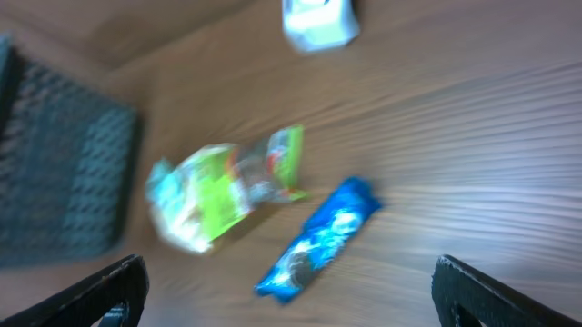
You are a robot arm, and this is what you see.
how wide the blue packet at (336,222) is (cm)? Answer in JSON.
Answer:
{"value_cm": 5.0}
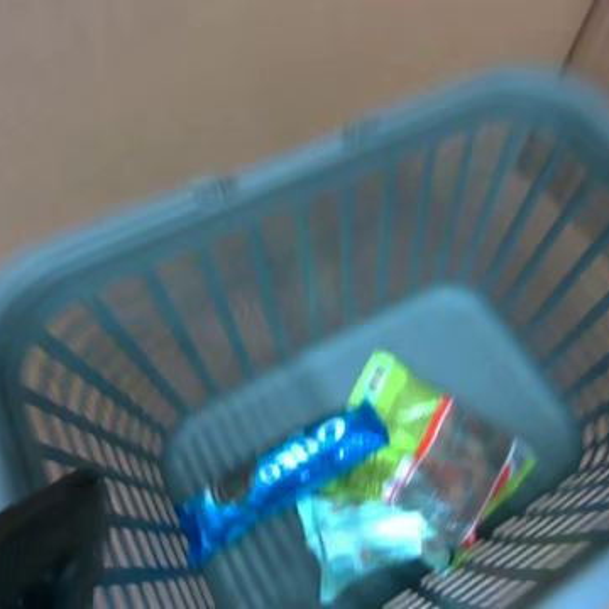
how wide the blue Oreo pack at (332,447) is (cm)? Answer in JSON.
Answer:
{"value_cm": 4.8}
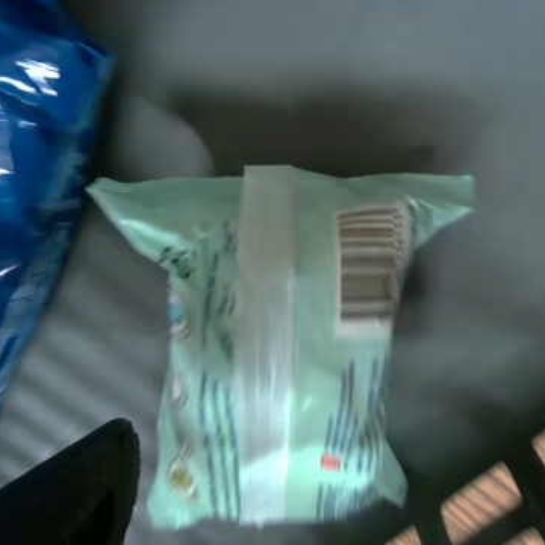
how wide the barcode at (374,226) is (cm)? Answer in JSON.
Answer:
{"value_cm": 1.4}
